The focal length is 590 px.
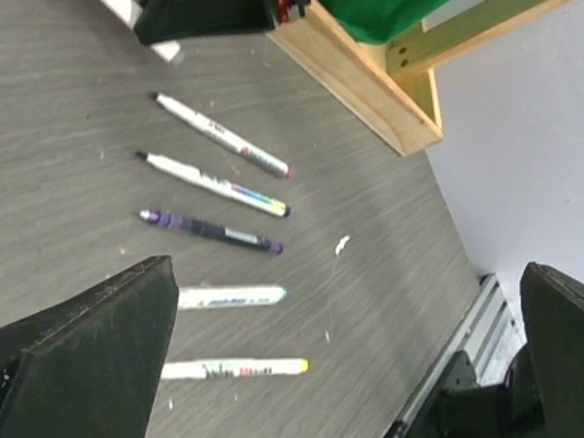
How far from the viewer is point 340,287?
1.611 ft

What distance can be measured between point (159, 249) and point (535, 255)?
59.2 centimetres

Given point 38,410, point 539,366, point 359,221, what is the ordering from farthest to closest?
point 359,221 > point 539,366 > point 38,410

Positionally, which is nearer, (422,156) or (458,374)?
(458,374)

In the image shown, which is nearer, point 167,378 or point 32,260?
point 32,260

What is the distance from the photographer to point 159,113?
38.7 cm

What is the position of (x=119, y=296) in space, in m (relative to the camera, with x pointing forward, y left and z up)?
(0.118, 0.033, -0.015)

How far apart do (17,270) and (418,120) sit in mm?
442

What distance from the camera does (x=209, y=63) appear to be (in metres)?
0.44

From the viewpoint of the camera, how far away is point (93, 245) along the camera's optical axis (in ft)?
1.04

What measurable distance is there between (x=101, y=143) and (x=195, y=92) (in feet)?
0.33

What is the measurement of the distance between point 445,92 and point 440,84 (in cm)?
1.2

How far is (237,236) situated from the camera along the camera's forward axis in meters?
0.40

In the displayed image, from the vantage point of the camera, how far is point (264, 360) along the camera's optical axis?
37.9cm

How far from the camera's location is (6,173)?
0.29 m

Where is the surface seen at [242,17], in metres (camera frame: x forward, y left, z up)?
(0.341, 0.028, 0.116)

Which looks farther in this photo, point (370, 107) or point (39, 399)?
point (370, 107)

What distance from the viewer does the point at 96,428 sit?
109mm

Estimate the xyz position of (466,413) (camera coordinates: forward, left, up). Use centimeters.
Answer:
(51.2, -15.4, -17.3)

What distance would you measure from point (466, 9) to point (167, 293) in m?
0.62

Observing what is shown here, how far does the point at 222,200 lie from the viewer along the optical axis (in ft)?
1.34

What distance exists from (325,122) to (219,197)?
0.609 ft

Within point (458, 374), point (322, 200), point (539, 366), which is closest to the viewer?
point (539, 366)
